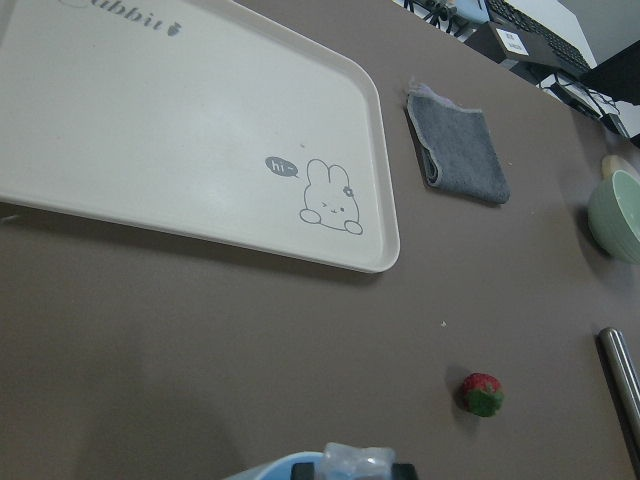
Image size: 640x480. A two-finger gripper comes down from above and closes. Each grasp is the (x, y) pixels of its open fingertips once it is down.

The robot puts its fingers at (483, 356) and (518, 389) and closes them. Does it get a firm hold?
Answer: No

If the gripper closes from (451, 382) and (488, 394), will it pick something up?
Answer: Yes

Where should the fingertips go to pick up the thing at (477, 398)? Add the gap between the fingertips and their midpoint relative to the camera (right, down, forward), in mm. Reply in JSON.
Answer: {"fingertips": [[471, 444], [484, 363]], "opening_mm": 71, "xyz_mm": [125, 126, 369]}

